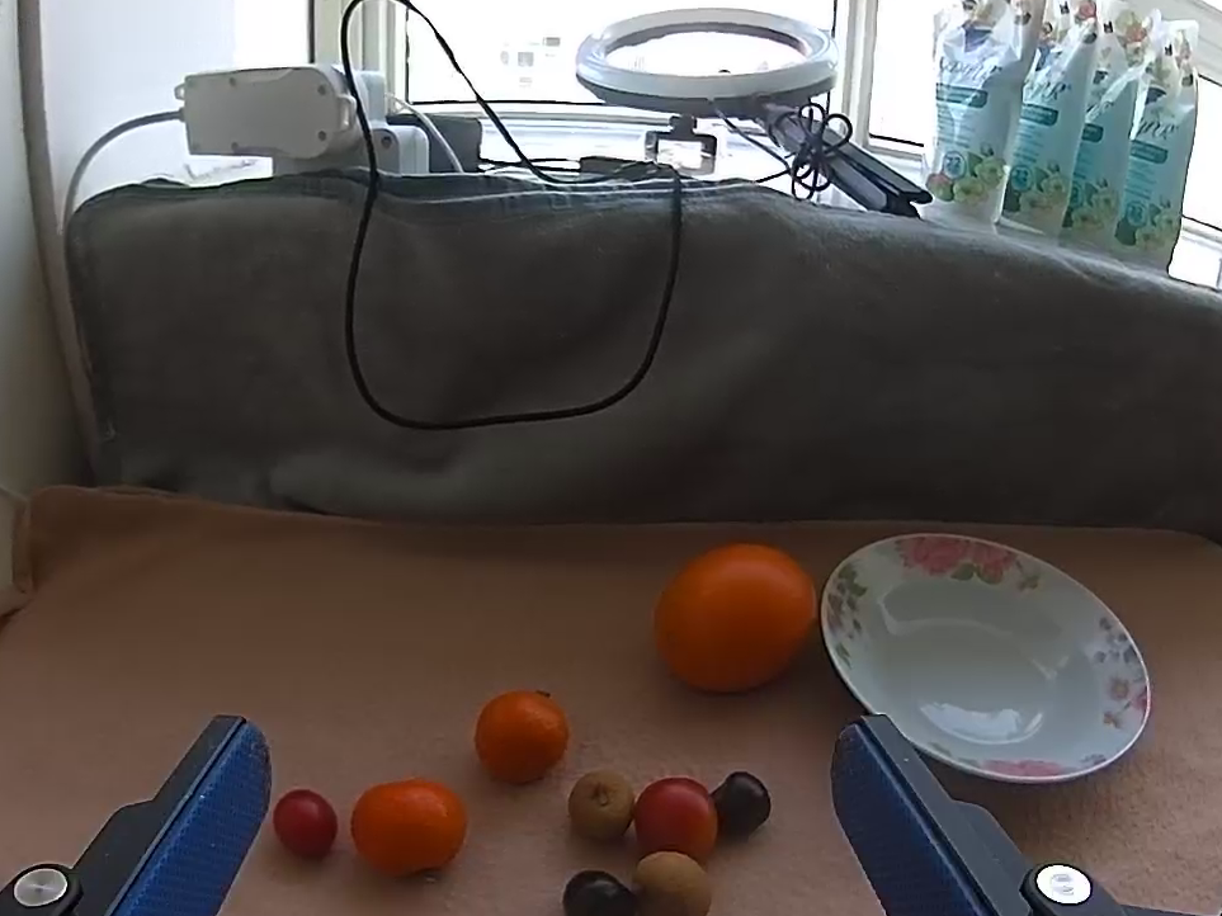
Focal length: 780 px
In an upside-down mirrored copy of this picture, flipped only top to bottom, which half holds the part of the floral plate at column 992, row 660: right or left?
right
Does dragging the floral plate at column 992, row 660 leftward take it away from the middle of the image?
no
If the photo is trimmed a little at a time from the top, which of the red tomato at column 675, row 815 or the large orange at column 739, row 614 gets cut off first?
the large orange
